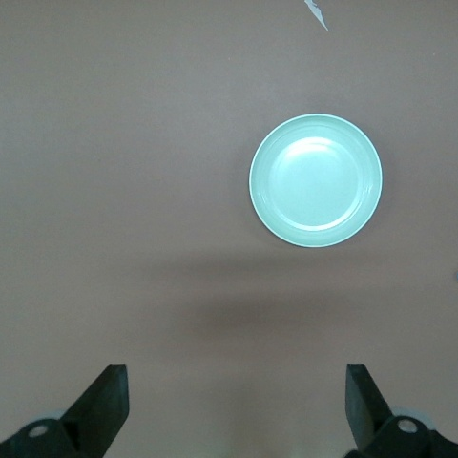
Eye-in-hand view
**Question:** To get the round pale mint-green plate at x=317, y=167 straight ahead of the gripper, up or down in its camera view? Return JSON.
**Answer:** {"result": "up"}

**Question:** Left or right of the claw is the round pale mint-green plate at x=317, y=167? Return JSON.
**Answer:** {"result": "right"}

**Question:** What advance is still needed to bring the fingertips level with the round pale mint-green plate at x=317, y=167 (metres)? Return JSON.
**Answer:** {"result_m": 0.413}

